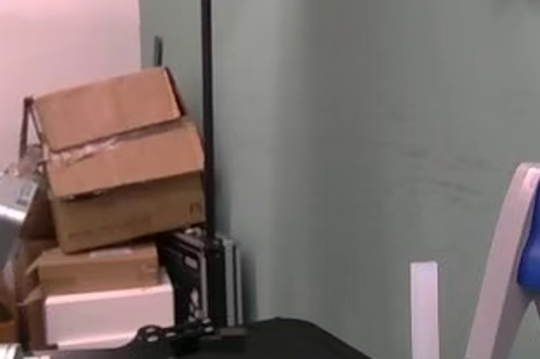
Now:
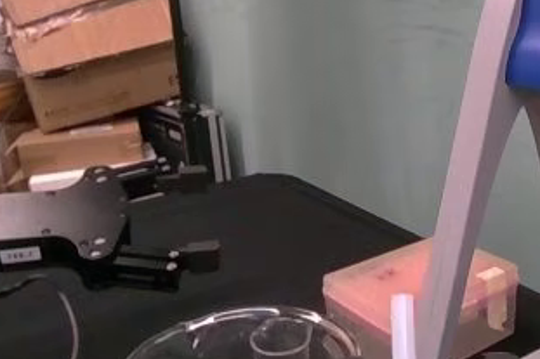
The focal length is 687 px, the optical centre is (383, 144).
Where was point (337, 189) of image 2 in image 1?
[348, 330]
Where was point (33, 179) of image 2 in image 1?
[50, 300]
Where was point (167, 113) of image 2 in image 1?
[186, 241]
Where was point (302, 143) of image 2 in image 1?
[316, 280]
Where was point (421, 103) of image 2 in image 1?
[434, 253]
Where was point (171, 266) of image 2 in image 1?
out of view
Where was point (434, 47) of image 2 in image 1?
[449, 202]
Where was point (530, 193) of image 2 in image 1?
[537, 350]
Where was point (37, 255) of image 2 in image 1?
out of view
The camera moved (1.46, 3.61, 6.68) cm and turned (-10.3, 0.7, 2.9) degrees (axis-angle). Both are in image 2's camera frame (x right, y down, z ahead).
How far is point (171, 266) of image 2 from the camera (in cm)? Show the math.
In image 1: out of view, so can't triangulate
Estimated depth ≈ 38.6 cm
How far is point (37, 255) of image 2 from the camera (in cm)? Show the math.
In image 1: out of view, so can't triangulate
Estimated depth ≈ 39.0 cm
